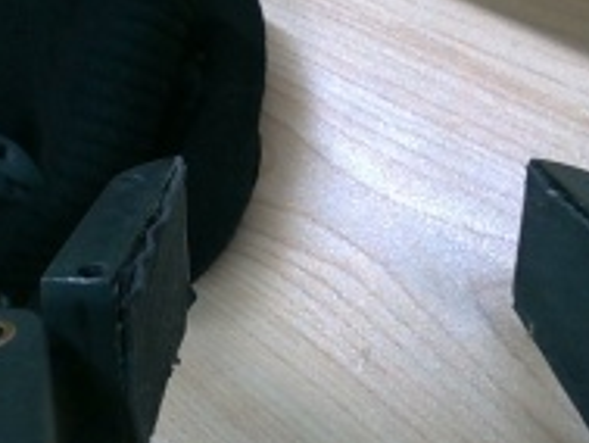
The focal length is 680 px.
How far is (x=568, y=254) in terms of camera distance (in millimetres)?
87

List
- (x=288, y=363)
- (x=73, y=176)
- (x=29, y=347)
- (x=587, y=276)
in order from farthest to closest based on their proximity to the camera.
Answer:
(x=288, y=363) → (x=73, y=176) → (x=587, y=276) → (x=29, y=347)

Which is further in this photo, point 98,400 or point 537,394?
point 537,394

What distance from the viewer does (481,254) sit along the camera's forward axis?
0.459ft

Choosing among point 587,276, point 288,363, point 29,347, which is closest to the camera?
point 29,347

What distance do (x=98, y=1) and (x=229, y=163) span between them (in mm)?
44

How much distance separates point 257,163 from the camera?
0.158 m

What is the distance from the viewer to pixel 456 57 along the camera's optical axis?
0.504ft

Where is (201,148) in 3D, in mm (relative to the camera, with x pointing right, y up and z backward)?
(-19, 15, -140)

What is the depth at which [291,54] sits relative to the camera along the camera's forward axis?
0.545 ft

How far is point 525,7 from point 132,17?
90 mm

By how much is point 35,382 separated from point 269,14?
132mm

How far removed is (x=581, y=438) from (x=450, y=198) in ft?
0.170

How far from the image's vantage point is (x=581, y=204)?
85 mm

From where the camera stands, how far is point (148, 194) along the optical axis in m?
0.082

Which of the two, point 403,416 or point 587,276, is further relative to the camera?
point 403,416

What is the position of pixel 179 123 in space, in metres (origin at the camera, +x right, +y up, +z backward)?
(-0.024, 0.020, -0.139)

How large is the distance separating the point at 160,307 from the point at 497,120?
96 mm

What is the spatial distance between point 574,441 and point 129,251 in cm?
9.5

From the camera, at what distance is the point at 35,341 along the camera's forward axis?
0.207 feet

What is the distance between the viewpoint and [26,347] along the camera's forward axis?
6.2cm

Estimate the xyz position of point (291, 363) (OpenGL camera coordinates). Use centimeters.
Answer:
(-0.1, -2.9, -14.5)
